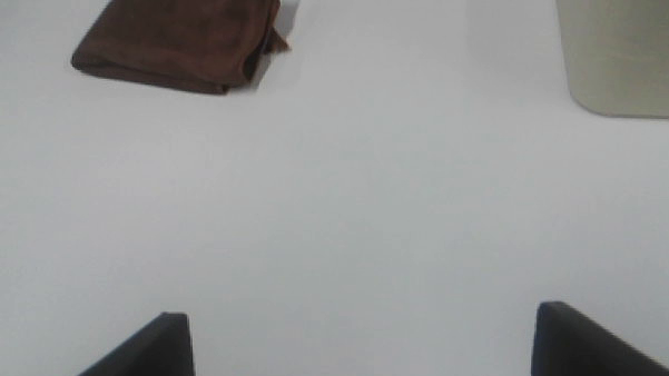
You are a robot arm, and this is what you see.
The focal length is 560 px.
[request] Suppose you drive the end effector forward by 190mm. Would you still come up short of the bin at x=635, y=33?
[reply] Yep
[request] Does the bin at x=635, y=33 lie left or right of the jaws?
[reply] Right
